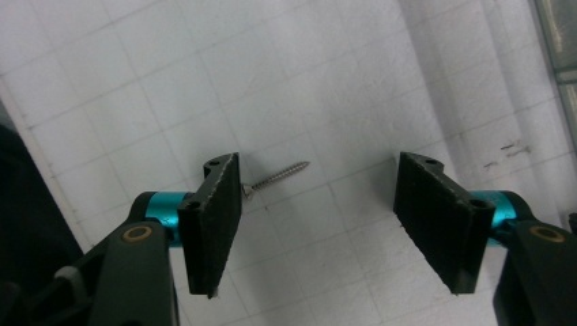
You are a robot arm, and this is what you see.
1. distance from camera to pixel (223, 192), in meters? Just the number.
0.078
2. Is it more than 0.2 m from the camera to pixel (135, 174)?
No.
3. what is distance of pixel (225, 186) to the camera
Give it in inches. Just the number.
3.1
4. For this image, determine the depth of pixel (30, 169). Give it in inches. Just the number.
9.1
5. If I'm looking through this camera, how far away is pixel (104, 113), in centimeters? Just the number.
10.6
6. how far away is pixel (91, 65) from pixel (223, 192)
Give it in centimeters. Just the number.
7.2
